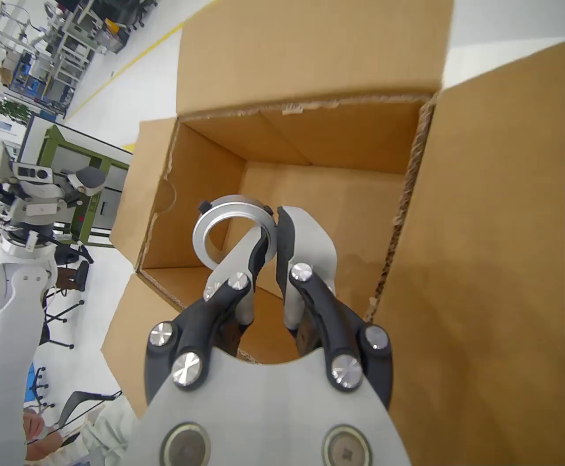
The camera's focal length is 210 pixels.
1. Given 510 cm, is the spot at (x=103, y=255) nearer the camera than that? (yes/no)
yes
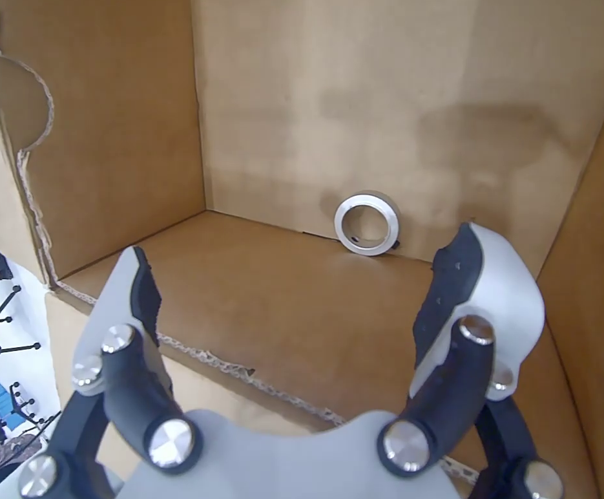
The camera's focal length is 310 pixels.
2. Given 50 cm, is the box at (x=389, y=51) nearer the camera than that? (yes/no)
yes
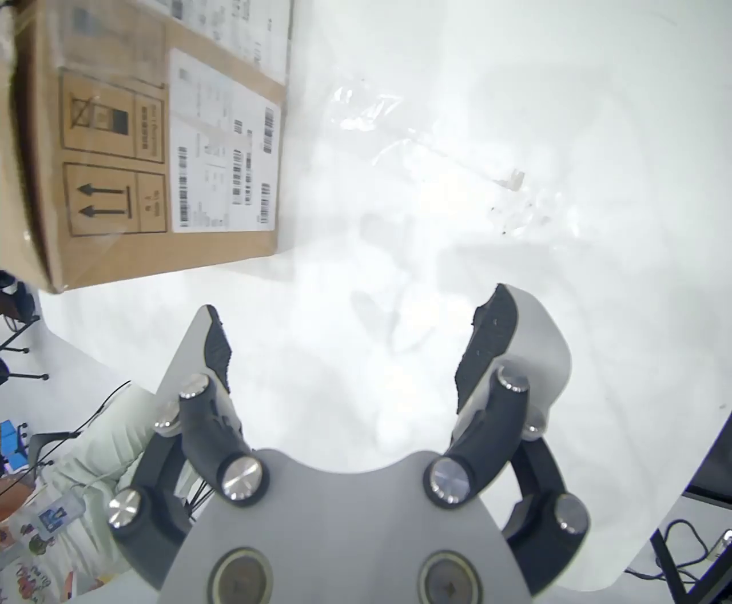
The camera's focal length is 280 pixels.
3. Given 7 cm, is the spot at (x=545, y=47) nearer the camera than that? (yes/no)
no
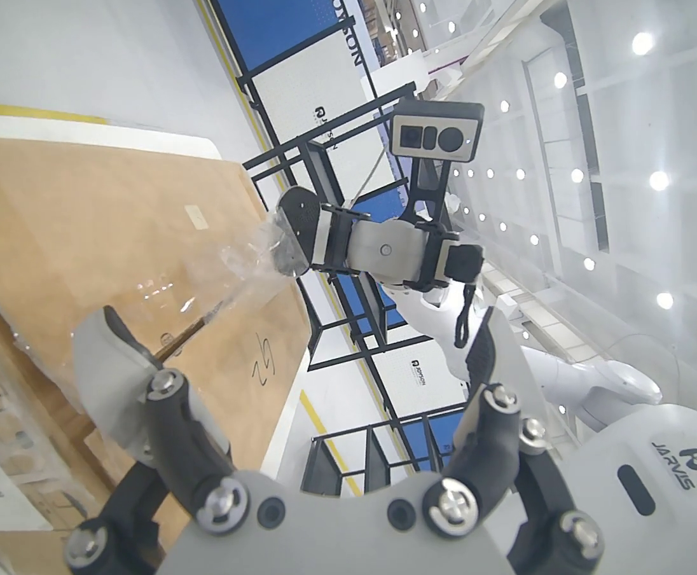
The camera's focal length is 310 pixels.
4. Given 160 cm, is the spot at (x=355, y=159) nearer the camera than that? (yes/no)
no
